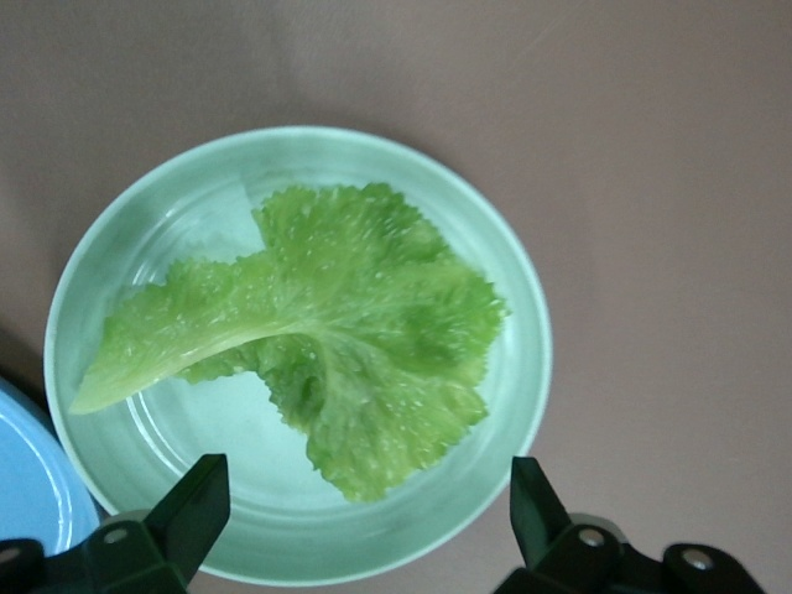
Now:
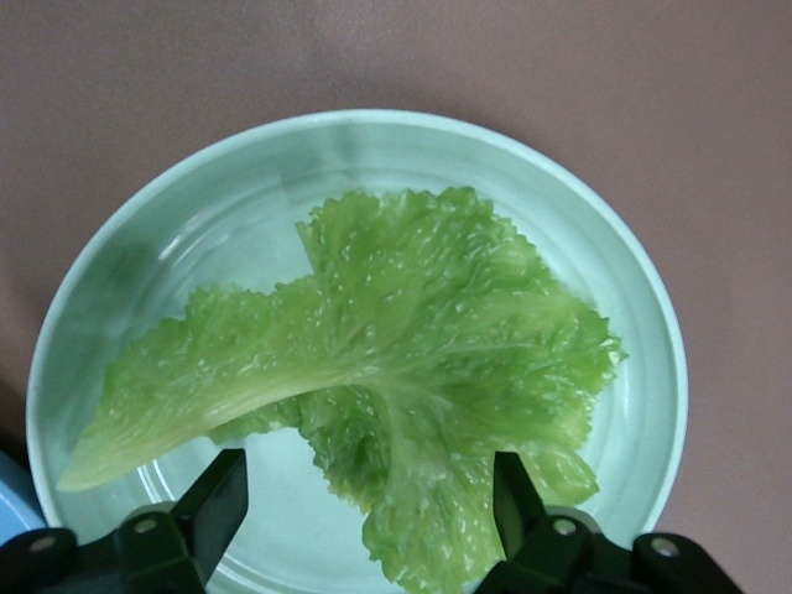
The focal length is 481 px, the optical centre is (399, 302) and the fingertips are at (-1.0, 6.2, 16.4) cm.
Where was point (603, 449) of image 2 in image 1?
[497, 386]
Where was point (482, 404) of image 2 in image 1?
[399, 350]
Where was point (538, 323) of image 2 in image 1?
[438, 286]
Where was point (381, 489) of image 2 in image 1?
[319, 413]
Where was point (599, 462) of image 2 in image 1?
[494, 396]
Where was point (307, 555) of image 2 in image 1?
[265, 476]
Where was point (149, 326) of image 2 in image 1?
[137, 290]
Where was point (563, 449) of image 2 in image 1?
[462, 384]
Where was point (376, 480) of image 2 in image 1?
[318, 411]
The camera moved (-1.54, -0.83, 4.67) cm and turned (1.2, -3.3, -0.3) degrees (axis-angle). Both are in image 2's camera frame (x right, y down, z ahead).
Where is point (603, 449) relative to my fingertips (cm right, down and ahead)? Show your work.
Same point in image 1: (497, 386)
Lens distortion: small
Corrected for the turn = (497, 386) rotated by (-1.2, 3.3, 0.3) degrees = (526, 398)
Parallax in x = 526 - 603 = -77 px
Pixels from centre = 526 - 399 = 127 px
Depth = (focal length * move right - pixels from centre * move ahead) / parallax = (481 * (-1.54) - 127 * 4.67) / (-77) = (-740.74 - 593.09) / (-77) = -1333.83 / (-77) = 17.3 cm
Right of the camera = (x - centre x) * depth / focal length = (603 - 399) * 17.3 / 481 = 7.3 cm
Down from the camera = (y - centre y) * depth / focal length = (449 - 302) * 17.3 / 481 = 5.3 cm
Offset = (right, down, depth) - fingertips = (7.3, 5.3, 17.3) - (-1.0, 6.2, 16.4) = (8.3, -0.9, 0.9) cm
Between the fingers? no
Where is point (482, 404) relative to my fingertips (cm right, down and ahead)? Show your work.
Same point in image 1: (399, 350)
Lens distortion: small
Corrected for the turn = (399, 350) rotated by (-1.2, 3.3, 0.3) degrees = (426, 360)
Parallax in x = 426 - 482 = -56 px
Pixels from centre = 426 - 399 = 27 px
Depth = (focal length * move right - pixels from centre * move ahead) / parallax = (481 * (-1.54) - 27 * 4.67) / (-56) = (-740.74 - 126.09) / (-56) = -866.83 / (-56) = 15.5 cm
Right of the camera = (x - centre x) * depth / focal length = (482 - 399) * 15.5 / 481 = 2.7 cm
Down from the camera = (y - centre y) * depth / focal length = (404 - 302) * 15.5 / 481 = 3.3 cm
Offset = (right, down, depth) - fingertips = (2.7, 3.3, 15.5) - (-1.0, 6.2, 16.4) = (3.7, -2.9, -0.9) cm
Between the fingers? no
